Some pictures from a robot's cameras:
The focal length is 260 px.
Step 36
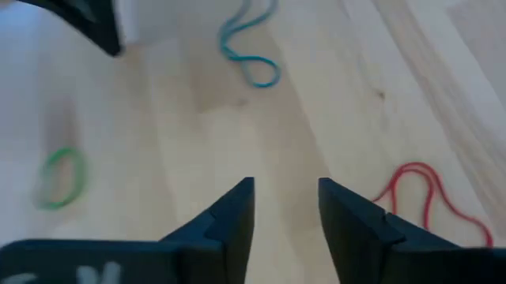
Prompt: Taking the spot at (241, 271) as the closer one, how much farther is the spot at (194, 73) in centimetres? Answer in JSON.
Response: {"result_cm": 18.0}

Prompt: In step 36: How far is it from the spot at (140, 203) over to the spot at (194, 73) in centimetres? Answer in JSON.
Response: {"result_cm": 13.7}

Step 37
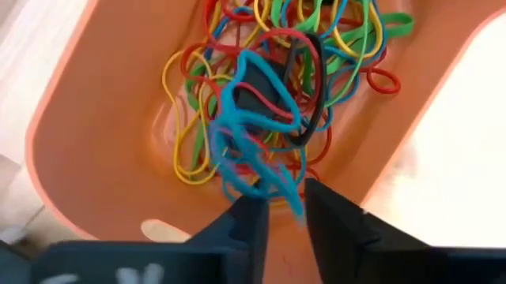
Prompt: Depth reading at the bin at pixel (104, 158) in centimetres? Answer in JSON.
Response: {"result_cm": 12.6}

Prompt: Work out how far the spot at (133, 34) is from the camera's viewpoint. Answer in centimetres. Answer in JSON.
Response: {"result_cm": 11.2}

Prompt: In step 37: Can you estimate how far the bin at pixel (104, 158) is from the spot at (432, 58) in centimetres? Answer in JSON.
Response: {"result_cm": 18.1}

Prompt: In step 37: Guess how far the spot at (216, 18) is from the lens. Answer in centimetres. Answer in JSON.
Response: {"result_cm": 15.3}

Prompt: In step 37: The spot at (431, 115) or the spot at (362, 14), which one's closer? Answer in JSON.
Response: {"result": "spot at (362, 14)"}

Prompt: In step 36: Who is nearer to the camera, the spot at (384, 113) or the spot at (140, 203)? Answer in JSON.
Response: {"result": "spot at (384, 113)"}

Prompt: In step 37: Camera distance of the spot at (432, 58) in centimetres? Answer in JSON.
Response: {"result_cm": 13.8}

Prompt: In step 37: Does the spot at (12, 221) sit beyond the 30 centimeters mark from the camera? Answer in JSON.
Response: {"result": false}

